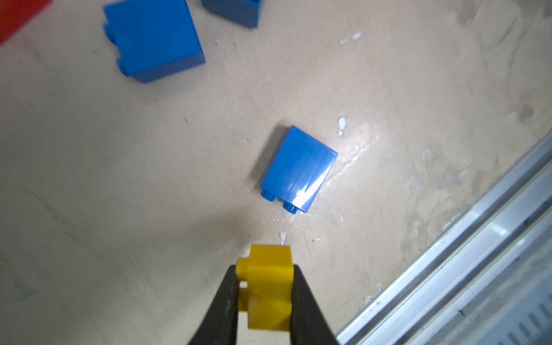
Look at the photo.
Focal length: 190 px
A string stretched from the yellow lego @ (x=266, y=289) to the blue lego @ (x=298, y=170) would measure 6 cm.
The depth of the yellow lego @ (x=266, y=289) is 8 cm.
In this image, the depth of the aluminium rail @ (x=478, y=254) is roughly 15 cm.
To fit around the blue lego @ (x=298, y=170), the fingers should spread 3 cm.
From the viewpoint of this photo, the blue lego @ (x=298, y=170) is 11 cm away.
